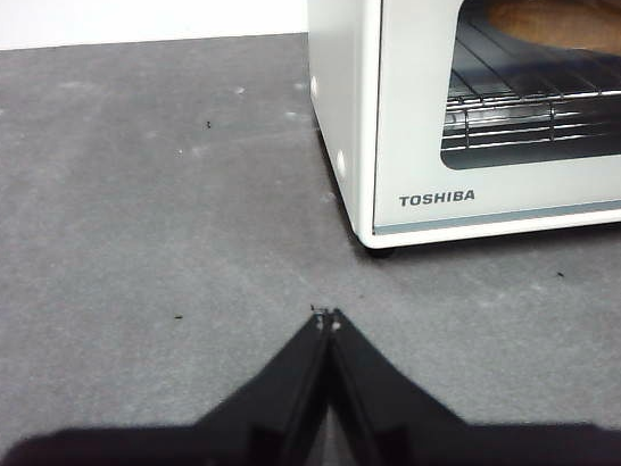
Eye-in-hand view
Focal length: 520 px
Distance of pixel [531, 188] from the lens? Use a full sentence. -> The scene depth at pixel [531, 188] is 27.1 cm.
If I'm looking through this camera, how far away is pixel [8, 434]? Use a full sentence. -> Pixel [8, 434] has a depth from the camera of 22.9 cm.
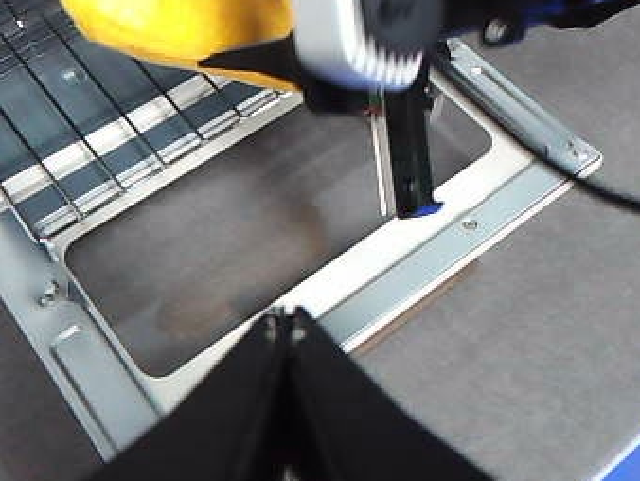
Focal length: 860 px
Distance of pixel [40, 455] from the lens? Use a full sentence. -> The scene depth at pixel [40, 455] is 41.3 cm.
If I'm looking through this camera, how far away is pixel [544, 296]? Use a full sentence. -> Pixel [544, 296] has a depth from the camera of 46.3 cm.
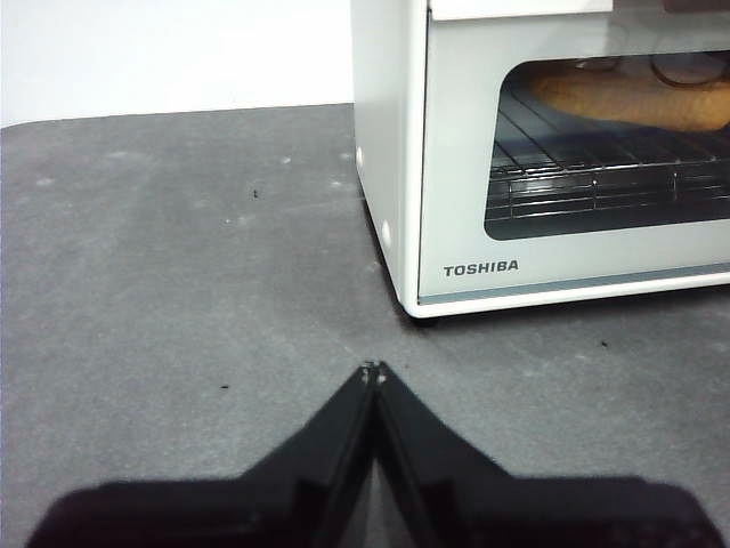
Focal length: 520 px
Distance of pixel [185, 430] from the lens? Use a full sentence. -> The scene depth at pixel [185, 430] is 25.5 cm.
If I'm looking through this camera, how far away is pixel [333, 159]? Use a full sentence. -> Pixel [333, 159] has a depth from the camera of 52.9 cm.
